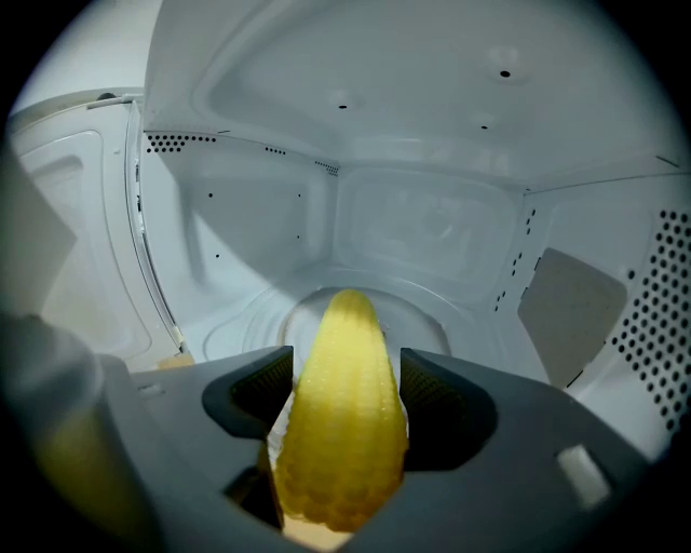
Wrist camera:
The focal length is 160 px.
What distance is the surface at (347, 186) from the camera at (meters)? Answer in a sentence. From the viewpoint of this photo, the surface at (347, 186) is 0.260 m away.
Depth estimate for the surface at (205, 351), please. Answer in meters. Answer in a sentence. In camera coordinates, the surface at (205, 351) has a depth of 0.112 m.
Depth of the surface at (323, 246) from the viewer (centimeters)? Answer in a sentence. Measured from the camera, the surface at (323, 246) is 29.6 cm away.
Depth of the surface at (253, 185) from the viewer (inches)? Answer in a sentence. The camera sees the surface at (253, 185) at a depth of 6.3 in.
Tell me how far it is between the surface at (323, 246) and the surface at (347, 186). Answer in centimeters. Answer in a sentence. As the crow flies, the surface at (323, 246) to the surface at (347, 186) is 11.5 cm.
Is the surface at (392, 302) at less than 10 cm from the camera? no
